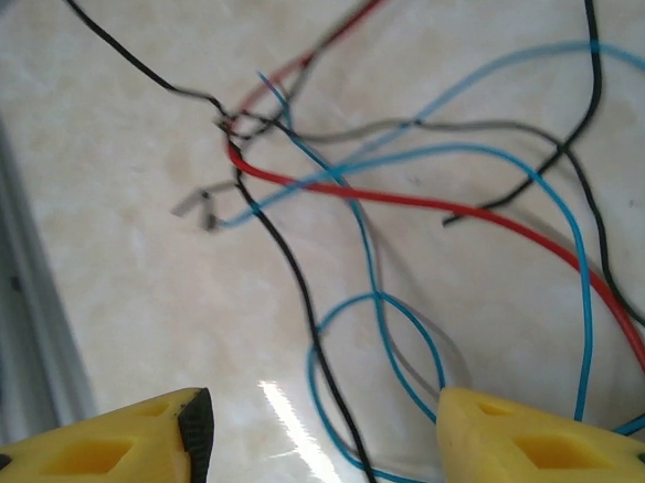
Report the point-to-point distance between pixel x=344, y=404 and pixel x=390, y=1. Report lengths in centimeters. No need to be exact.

18

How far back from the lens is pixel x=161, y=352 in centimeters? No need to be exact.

20

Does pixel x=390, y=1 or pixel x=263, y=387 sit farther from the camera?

pixel x=390, y=1

